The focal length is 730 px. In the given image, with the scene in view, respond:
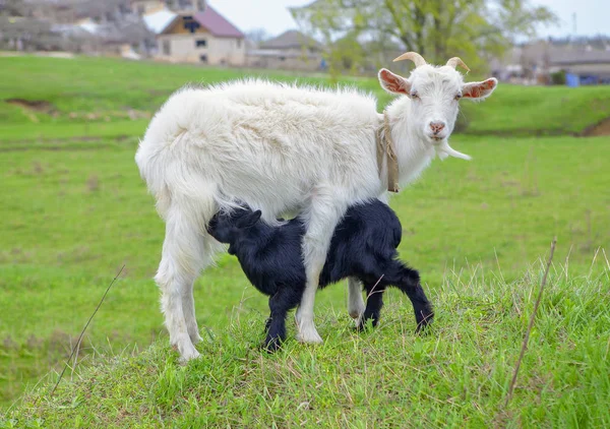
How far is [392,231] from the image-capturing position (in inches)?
213

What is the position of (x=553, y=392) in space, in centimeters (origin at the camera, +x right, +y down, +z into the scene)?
(137, 99, 405)

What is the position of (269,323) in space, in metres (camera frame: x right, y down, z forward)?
(-0.26, 0.82, 5.47)

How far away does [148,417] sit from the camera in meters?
4.91

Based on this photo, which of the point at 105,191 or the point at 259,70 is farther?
the point at 259,70

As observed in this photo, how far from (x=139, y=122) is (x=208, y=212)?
1301 inches

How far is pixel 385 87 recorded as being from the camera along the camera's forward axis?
5.88 metres

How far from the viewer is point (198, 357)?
5.32 meters

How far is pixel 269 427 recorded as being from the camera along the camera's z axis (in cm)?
448

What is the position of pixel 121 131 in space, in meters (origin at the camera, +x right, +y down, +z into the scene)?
(-8.36, -3.78, 33.41)

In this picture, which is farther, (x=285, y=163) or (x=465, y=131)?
(x=465, y=131)

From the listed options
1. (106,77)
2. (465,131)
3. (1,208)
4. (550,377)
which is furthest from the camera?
(106,77)

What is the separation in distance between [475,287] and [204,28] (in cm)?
7167

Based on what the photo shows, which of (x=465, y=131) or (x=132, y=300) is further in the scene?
(x=465, y=131)

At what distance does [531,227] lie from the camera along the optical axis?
1772cm

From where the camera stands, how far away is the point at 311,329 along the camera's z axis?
547 centimetres

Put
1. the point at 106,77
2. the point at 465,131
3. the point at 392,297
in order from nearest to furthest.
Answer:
the point at 392,297, the point at 465,131, the point at 106,77

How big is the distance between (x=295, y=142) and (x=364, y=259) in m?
1.04

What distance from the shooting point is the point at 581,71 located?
6856 centimetres

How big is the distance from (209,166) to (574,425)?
9.97ft

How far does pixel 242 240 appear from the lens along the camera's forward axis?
5.32 meters

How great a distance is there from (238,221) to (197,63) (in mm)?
59620

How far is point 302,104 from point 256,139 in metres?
0.56
